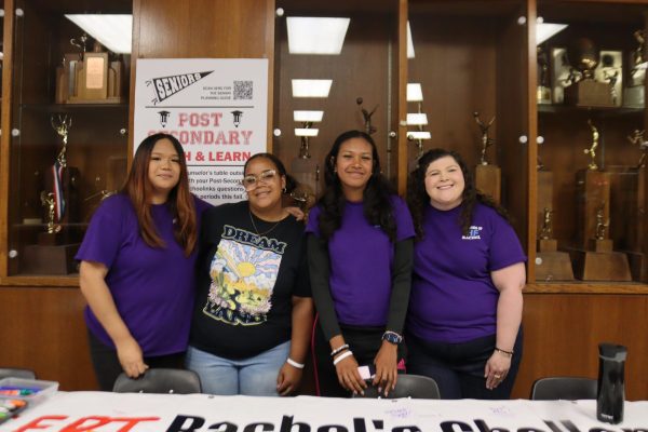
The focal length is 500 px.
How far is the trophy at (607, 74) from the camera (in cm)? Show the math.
Opposite edges: (616, 50), (616, 105)
Physical span ≈ 30.0 cm
Apparent span = 105 − 50 = 55 px
Distance from the camera = focal length × physical span / apparent span = 500 × 30.0 / 55 = 272.7 cm
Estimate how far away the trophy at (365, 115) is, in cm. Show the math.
Opposite edges: (359, 96), (371, 135)
Physical span ≈ 23.3 cm
Apparent span = √((371 − 359)² + (135 − 96)²) = 41 px
Distance from the camera = focal length × physical span / apparent span = 500 × 23.3 / 41 = 284.1 cm
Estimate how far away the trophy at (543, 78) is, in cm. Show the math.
Opposite edges: (543, 47), (543, 104)
Physical span ≈ 30.1 cm
Apparent span = 104 − 47 = 57 px
Distance from the camera = focal length × physical span / apparent span = 500 × 30.1 / 57 = 264.0 cm
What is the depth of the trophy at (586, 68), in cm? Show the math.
Opposite edges: (588, 38), (588, 108)
Physical span ≈ 37.9 cm
Apparent span = 108 − 38 = 70 px
Distance from the camera = focal length × physical span / apparent span = 500 × 37.9 / 70 = 270.7 cm
